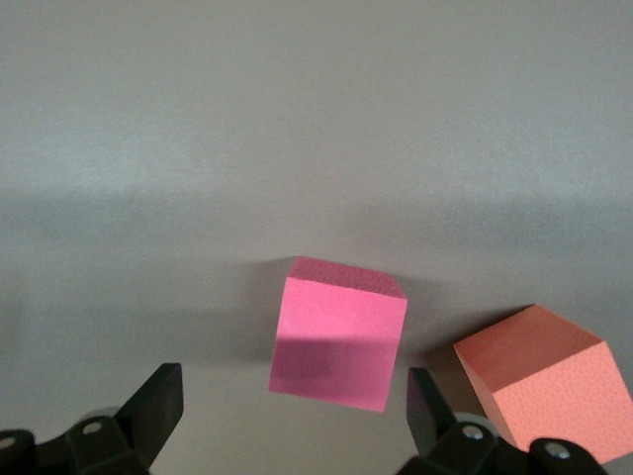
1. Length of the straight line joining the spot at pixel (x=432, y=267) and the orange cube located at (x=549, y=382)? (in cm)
~8.7 cm
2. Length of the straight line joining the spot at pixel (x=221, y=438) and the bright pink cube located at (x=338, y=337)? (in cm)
~13.4 cm
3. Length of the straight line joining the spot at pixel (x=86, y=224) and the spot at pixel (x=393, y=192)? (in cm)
~19.4 cm
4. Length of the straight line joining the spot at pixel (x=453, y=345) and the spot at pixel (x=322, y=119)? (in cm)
~16.6 cm
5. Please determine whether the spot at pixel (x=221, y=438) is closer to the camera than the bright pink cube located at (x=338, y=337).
No
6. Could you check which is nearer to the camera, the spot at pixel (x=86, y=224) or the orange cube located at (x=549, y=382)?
The orange cube located at (x=549, y=382)
